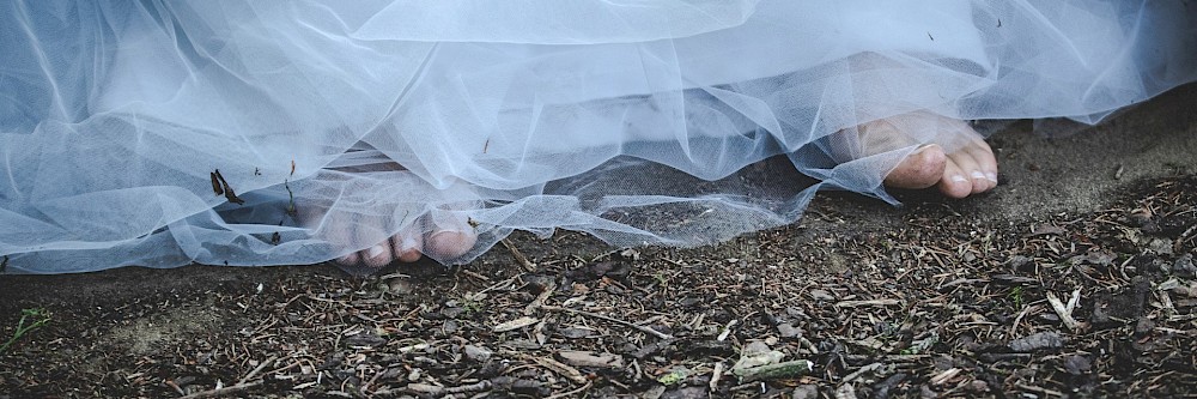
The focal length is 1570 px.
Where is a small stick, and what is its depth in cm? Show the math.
Position in the image: (611, 319)
Edges: (541, 306), (673, 337)
Size in the image = √((673 - 541)² + (337 - 306)²) = 136 px
True size ≈ 7.0 cm
Depth = focal length × true size / size in the image = 1570 × 7.0 / 136 = 80.8 cm
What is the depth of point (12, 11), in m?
0.847
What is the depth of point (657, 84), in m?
0.893
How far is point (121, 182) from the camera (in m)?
0.853
